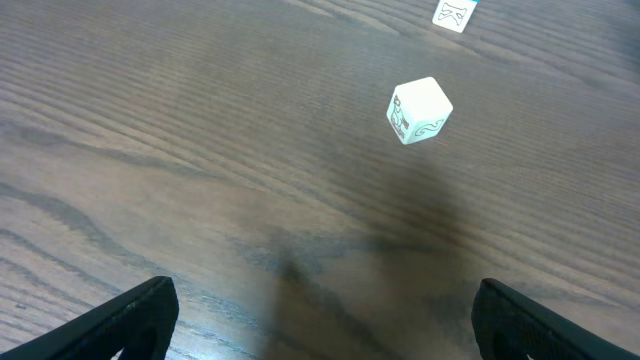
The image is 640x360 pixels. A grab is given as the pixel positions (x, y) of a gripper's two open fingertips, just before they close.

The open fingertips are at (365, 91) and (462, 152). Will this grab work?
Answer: Yes

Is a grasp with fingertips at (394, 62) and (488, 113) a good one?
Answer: No

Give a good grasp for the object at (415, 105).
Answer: [[397, 83], [433, 160]]

